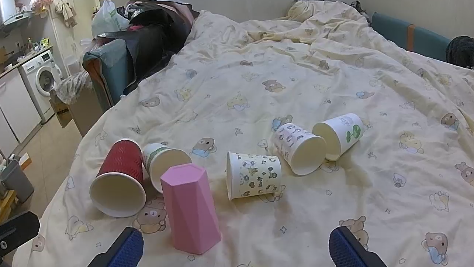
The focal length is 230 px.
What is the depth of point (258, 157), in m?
0.314
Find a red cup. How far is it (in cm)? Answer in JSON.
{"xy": [120, 179], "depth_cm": 28.2}
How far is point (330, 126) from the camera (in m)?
0.334
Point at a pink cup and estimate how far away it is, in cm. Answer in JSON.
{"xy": [191, 208], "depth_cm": 23.7}
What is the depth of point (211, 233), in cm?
26.3
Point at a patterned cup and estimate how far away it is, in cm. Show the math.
Pixel: (253, 175)
Edges: (252, 154), (255, 196)
Size in the image = √((255 - 252)² + (196 - 154)²) = 42 px
Physical size ≈ 5.7 cm
Depth = focal length × physical size / size in the image = 230 × 5.7 / 42 = 31.2 cm
